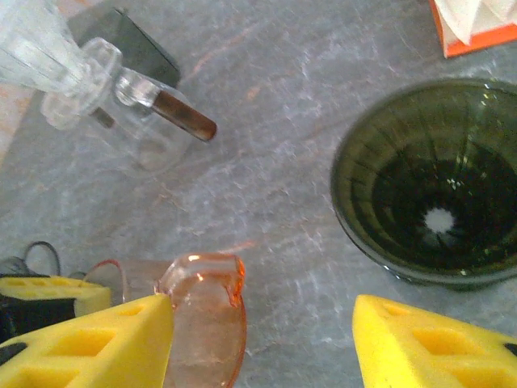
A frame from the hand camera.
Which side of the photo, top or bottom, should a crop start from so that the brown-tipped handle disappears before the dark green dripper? top
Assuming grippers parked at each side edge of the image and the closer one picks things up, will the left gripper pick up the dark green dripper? no
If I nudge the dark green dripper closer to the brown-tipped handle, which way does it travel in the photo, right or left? left
